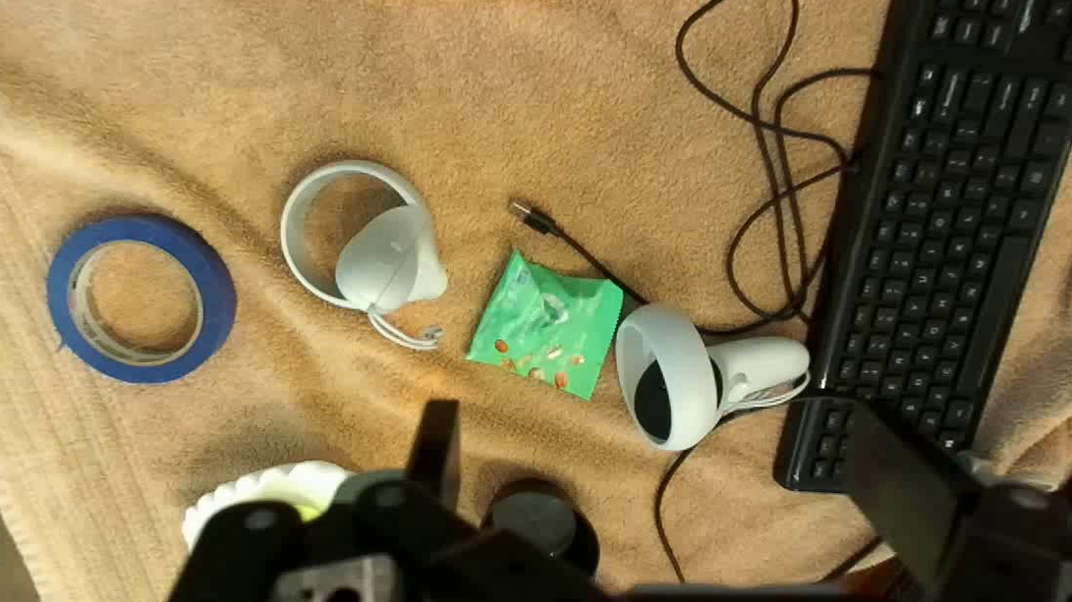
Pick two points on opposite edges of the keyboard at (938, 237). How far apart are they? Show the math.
Physical size ≈ 14.2 cm
Edge pixels: (835, 209), (1033, 263)
Size in the image = √((1033 − 835)² + (263 − 209)²) = 205 px
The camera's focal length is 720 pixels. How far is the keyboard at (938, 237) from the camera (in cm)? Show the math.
Depth = focal length × physical size / size in the image = 720 × 14.2 / 205 = 49.9 cm
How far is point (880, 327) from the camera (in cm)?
48.6
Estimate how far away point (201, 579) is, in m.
0.094
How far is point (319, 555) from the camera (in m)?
0.110
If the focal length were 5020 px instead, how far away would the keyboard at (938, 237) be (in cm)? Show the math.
Depth = focal length × physical size / size in the image = 5020 × 14.2 / 205 = 347.7 cm
